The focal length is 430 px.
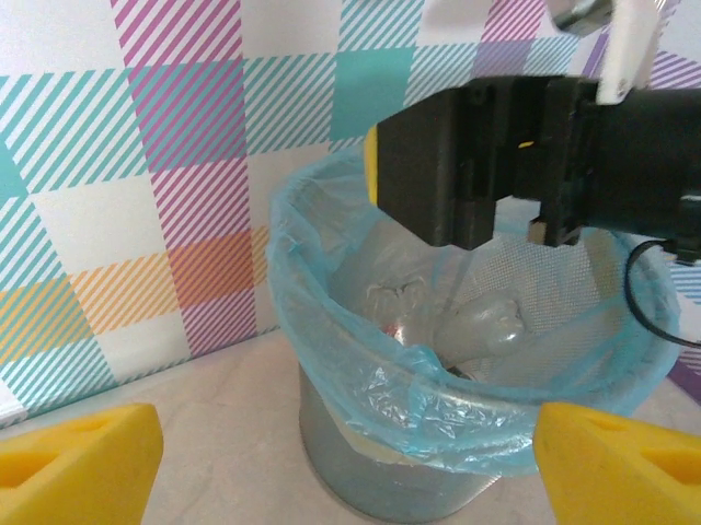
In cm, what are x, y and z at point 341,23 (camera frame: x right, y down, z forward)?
(-0.3, -20.5, 36.4)

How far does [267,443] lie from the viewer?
1.511ft

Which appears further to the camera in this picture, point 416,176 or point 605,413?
point 416,176

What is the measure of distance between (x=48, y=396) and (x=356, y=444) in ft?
1.262

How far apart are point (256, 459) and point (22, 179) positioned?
332 mm

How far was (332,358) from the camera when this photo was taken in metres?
0.227

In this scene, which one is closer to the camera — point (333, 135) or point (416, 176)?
point (416, 176)

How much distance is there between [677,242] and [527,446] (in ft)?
0.394

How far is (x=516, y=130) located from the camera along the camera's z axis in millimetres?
153

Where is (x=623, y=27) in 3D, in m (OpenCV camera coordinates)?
(0.097, -0.082, 0.148)

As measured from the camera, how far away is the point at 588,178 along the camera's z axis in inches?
6.41

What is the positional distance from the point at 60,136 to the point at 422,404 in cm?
31.1

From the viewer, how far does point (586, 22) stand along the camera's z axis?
6.80 inches

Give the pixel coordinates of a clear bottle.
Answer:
(482, 326)

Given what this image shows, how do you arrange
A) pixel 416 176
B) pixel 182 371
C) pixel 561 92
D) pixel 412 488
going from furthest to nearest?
pixel 182 371, pixel 412 488, pixel 416 176, pixel 561 92

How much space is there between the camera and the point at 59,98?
296mm

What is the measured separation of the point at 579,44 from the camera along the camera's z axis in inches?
21.41

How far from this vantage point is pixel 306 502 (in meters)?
0.422
